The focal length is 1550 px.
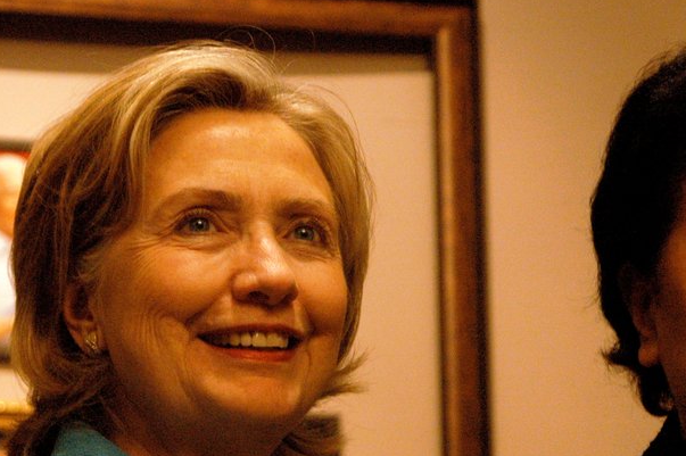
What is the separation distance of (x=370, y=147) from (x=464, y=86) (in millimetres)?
219

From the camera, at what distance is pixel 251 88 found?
2019 mm

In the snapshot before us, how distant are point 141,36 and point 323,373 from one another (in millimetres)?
1208

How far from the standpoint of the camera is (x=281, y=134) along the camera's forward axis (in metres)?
2.01

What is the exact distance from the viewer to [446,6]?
3.08 meters

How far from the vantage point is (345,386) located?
7.15 ft

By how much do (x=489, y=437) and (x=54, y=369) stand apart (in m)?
1.19

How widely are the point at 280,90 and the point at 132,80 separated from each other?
0.22 metres

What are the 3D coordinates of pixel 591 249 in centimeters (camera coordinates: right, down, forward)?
(49, 4, 307)

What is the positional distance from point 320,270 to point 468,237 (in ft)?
3.44

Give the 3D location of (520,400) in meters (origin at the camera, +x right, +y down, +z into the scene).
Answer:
(0.34, 0.33, 2.96)

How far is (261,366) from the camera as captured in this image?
1853 mm

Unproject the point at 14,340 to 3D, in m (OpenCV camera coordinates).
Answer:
(-0.42, 0.14, 1.99)

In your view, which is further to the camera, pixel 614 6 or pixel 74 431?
pixel 614 6

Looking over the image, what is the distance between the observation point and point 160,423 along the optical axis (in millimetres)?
1866

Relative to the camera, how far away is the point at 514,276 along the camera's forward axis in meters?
3.00

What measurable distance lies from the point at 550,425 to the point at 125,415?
49.4 inches

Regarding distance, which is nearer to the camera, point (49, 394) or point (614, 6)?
point (49, 394)

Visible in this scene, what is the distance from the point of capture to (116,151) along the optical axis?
1.89 metres

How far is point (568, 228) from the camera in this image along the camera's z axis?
3074 millimetres

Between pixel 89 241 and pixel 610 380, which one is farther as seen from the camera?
pixel 610 380
